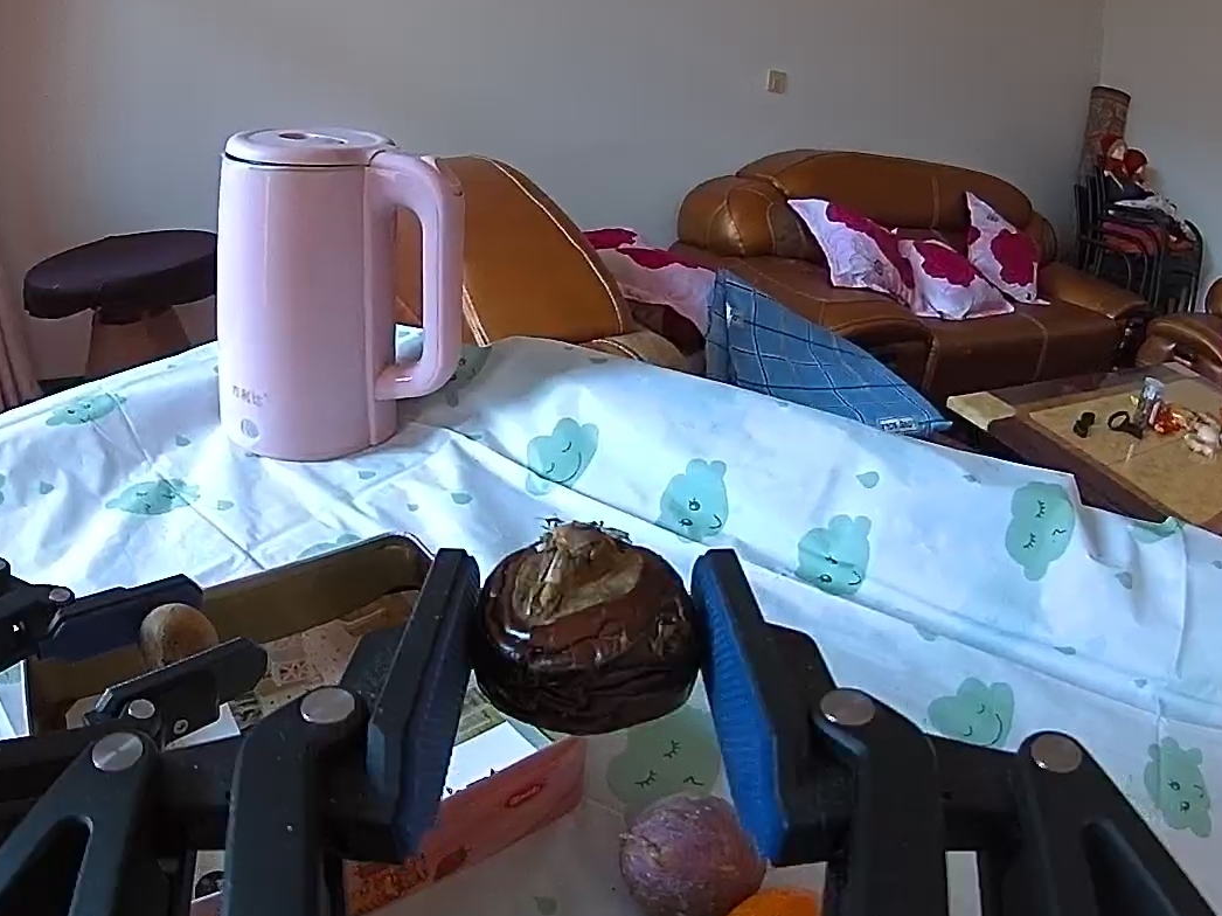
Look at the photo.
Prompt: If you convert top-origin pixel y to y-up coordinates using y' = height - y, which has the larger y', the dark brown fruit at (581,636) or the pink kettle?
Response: The pink kettle

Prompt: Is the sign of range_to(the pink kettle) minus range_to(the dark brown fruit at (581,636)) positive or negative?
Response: Positive

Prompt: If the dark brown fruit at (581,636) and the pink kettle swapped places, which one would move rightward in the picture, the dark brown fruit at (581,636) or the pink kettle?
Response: The pink kettle

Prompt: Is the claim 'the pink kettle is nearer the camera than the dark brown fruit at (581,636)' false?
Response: Yes

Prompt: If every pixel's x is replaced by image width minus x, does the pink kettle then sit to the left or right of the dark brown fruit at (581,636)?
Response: Right

